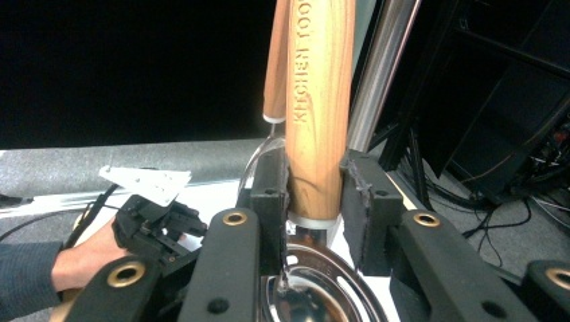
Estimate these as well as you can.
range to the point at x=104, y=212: 466 mm
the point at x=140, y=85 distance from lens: 1149 mm
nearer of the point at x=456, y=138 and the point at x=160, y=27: the point at x=160, y=27
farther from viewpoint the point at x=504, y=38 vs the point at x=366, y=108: the point at x=504, y=38
